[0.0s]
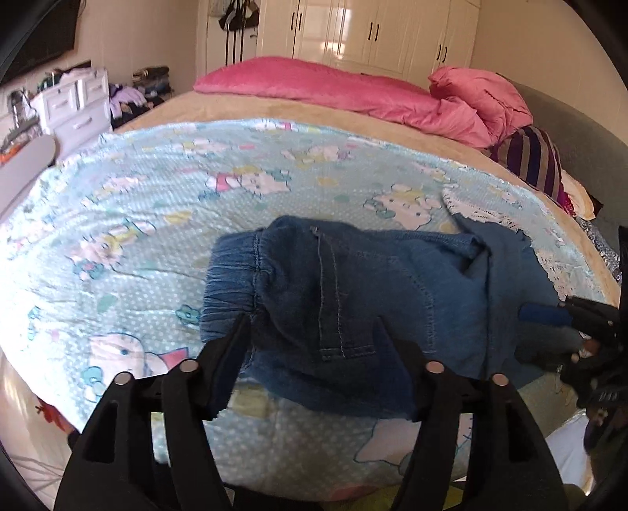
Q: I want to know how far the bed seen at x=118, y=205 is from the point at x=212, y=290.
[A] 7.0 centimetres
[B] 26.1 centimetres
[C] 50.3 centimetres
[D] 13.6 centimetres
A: B
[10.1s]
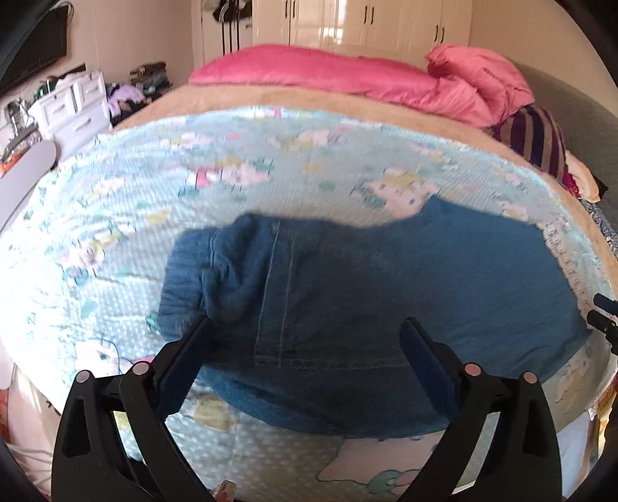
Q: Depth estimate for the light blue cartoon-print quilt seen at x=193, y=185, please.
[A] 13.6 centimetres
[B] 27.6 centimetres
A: B
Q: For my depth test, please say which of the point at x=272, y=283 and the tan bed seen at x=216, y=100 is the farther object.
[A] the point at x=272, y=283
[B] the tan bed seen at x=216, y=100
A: B
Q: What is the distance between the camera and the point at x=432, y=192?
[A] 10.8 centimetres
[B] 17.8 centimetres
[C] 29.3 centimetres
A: C
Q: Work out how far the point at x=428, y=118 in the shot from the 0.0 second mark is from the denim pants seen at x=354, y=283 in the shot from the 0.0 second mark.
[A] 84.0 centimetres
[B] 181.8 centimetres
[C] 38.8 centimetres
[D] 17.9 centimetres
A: A
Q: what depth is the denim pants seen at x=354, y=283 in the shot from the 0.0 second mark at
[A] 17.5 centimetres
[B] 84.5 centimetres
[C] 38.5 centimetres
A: A
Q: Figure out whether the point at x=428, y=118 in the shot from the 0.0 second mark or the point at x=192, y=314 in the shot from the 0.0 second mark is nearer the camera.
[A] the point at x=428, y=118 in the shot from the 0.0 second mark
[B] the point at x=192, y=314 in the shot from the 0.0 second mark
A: B
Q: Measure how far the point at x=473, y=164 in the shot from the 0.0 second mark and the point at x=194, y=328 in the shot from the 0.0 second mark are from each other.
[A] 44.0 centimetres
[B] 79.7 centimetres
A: B
